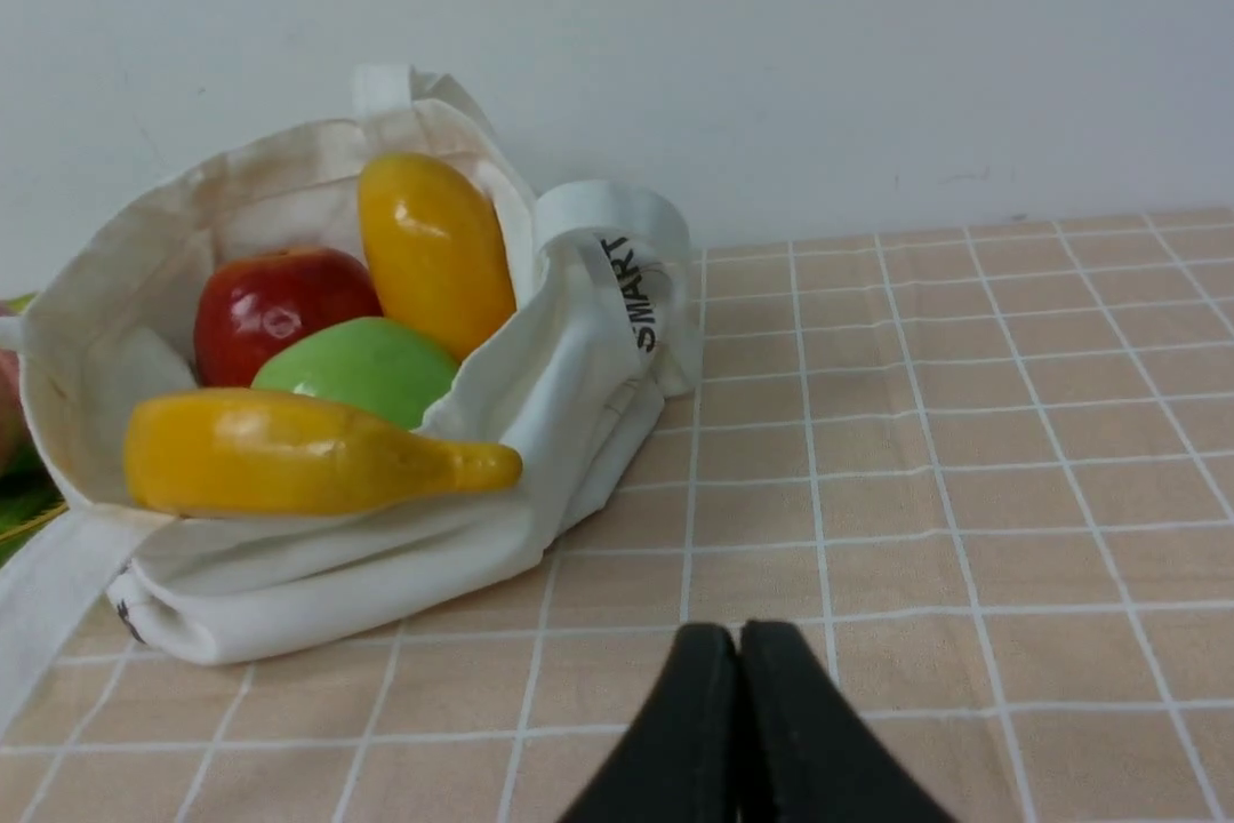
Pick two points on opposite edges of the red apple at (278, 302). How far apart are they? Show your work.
Real size ≈ 7.1 cm
Edges: (195, 347), (358, 260)
Apparent size = √((358 − 195)² + (347 − 260)²) = 185 px
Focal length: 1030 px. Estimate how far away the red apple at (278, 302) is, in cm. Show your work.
Depth = focal length × real size ÷ apparent size = 1030 × 7.1 ÷ 185 = 39.5 cm
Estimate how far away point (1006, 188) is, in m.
0.581
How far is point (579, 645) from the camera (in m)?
0.350
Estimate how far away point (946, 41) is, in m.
0.530
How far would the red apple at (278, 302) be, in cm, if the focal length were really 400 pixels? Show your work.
Depth = focal length × real size ÷ apparent size = 400 × 7.1 ÷ 185 = 15.4 cm
